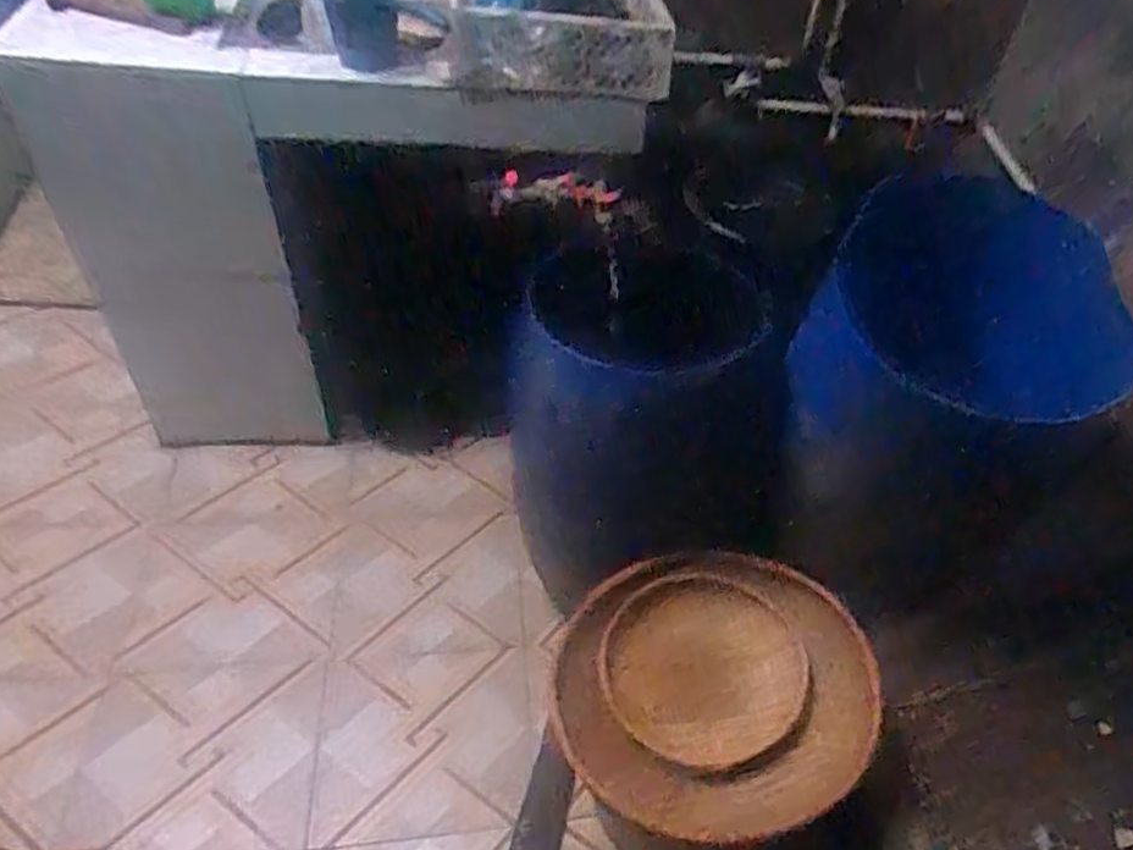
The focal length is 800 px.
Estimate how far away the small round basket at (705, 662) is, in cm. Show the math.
Edge pixels: (598, 674), (811, 674)
True size ~ 39.2 cm
Apparent size = 811 - 598 = 213 px
Distance from the camera = focal length * true size / apparent size = 800 * 39.2 / 213 = 147.2 cm
